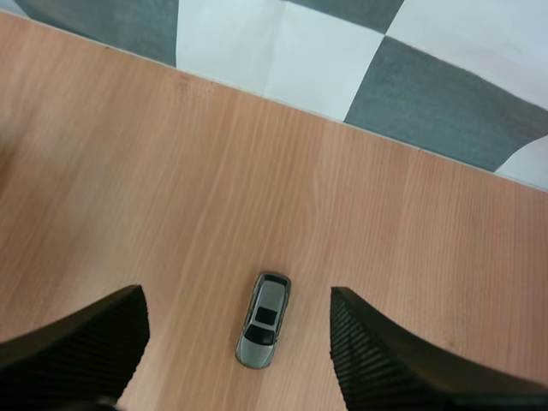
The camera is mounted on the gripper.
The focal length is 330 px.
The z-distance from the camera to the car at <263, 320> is 227 mm.
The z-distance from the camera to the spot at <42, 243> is 238 mm.
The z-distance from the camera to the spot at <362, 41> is 249 mm.
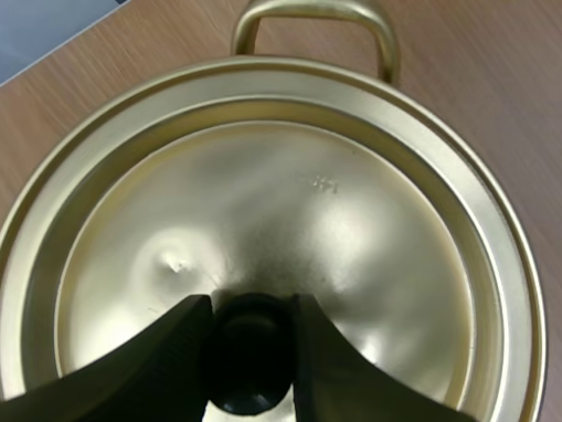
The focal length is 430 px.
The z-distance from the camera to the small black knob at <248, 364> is 117 mm.
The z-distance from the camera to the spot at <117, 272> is 145 mm.
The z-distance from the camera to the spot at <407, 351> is 138 mm.
